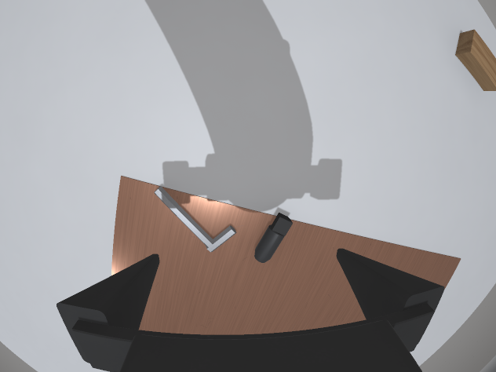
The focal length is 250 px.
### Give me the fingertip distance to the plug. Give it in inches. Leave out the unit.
2.8

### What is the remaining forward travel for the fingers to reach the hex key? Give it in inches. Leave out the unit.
2.9

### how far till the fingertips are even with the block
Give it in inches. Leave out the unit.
2.4

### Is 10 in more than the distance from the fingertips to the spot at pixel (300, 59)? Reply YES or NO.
YES

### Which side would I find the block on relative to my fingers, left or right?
right

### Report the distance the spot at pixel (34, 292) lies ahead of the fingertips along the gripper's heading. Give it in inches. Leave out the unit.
3.3

